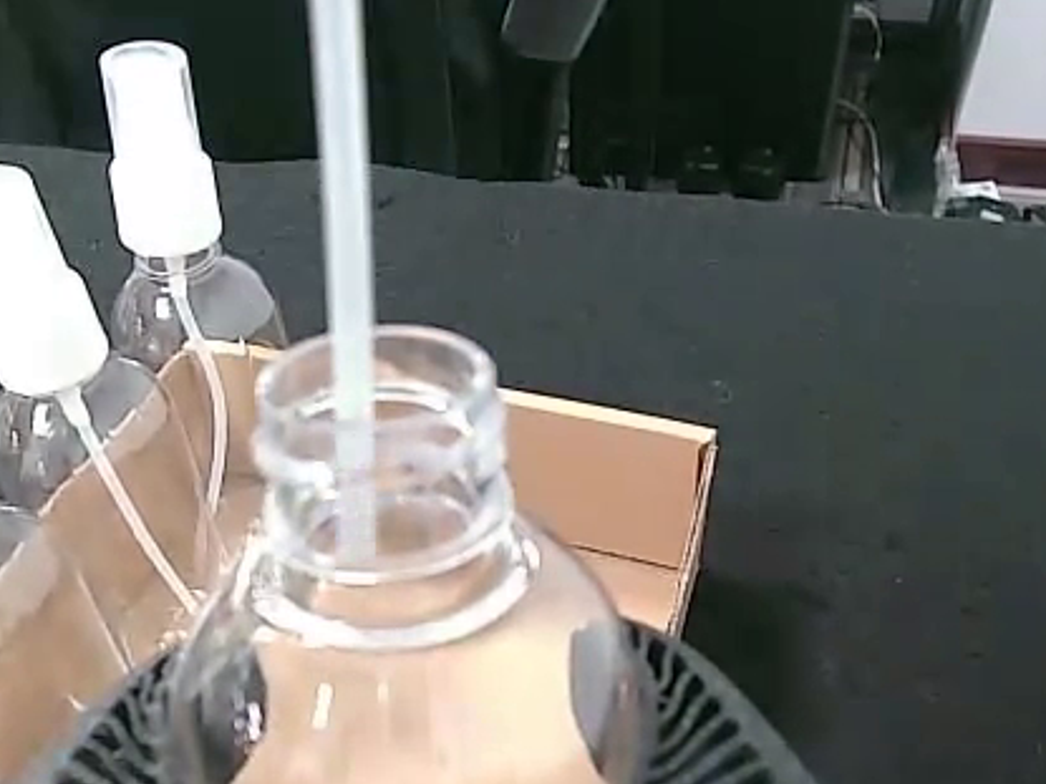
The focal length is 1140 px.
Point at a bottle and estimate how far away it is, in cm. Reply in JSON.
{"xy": [407, 732], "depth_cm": 10.2}
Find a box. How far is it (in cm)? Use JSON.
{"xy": [613, 480], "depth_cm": 28.6}
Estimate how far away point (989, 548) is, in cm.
29.9
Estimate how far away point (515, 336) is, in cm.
36.4
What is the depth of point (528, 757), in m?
0.104
